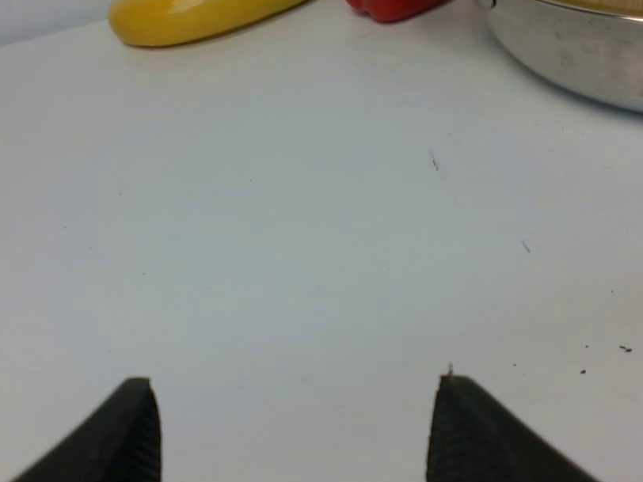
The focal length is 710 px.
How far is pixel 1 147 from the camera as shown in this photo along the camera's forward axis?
17.15 inches

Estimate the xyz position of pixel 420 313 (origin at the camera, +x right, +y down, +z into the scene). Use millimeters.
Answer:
(41, 30, 299)

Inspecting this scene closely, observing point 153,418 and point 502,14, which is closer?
point 153,418

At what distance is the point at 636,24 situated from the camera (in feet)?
1.001

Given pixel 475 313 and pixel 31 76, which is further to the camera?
pixel 31 76

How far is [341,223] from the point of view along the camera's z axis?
344 mm

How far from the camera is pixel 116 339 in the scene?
311 mm

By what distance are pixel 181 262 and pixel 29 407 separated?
94mm

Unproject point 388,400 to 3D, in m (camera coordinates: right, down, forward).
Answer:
(0.025, 0.060, 0.271)

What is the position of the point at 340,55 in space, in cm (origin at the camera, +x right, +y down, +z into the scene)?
(1.1, -11.6, 45.1)

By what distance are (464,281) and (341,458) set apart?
96 mm

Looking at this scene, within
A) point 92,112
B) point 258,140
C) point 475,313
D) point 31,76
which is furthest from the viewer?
point 31,76

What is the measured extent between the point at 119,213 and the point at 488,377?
20.7 cm

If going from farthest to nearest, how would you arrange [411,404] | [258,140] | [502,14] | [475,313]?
[258,140]
[502,14]
[475,313]
[411,404]

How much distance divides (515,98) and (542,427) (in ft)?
0.659

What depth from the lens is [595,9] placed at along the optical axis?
12.23 inches

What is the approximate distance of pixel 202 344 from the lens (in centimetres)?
30.2

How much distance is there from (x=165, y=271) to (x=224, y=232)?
0.035m

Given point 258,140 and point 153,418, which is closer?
point 153,418

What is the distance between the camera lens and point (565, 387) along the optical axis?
0.875ft

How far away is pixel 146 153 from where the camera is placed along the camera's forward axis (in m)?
0.408

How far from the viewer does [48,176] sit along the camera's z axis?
1.332 ft

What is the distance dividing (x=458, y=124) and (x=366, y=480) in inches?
8.14
